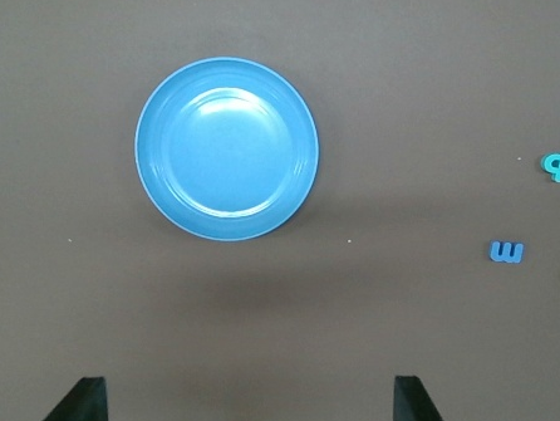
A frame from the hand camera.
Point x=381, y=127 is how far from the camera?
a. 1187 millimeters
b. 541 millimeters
b
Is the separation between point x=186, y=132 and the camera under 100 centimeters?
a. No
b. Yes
b
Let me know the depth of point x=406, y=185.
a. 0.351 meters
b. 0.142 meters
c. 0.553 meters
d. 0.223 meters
c
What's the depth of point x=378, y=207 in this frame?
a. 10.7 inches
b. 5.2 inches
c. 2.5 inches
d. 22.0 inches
d
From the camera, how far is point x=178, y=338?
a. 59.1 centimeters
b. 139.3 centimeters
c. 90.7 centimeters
a
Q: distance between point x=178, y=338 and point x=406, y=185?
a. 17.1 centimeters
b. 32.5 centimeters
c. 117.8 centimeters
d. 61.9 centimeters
b
